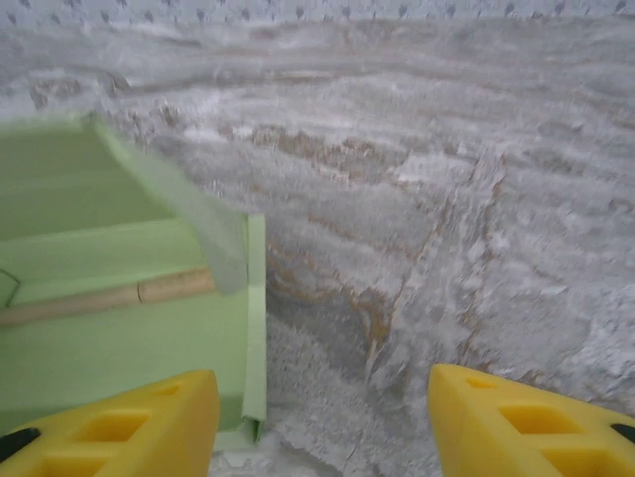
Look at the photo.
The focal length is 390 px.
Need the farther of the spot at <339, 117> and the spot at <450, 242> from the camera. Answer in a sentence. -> The farther one is the spot at <339, 117>.
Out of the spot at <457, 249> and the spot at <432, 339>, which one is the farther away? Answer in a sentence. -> The spot at <457, 249> is the farther one.
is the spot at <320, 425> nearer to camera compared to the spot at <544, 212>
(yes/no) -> Yes.
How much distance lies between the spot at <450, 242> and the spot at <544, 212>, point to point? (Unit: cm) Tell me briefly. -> About 6.7 cm apart.
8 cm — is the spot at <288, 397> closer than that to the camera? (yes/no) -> No.
